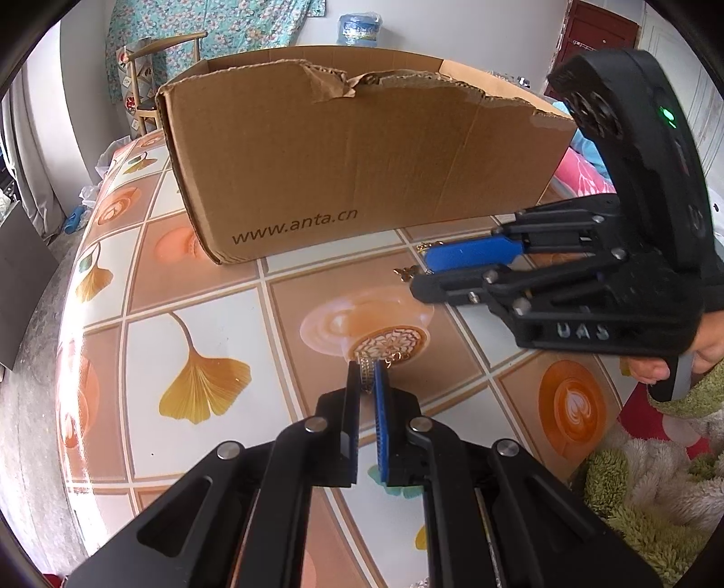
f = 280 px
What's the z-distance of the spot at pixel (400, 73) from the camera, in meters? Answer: 0.093
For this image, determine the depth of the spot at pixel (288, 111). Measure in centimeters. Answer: 9.4
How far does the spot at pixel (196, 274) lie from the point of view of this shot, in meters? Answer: 0.150
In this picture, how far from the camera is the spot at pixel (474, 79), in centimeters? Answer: 22.4
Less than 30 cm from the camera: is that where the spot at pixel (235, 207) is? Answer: Yes
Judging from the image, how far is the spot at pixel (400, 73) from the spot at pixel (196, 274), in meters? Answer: 0.158
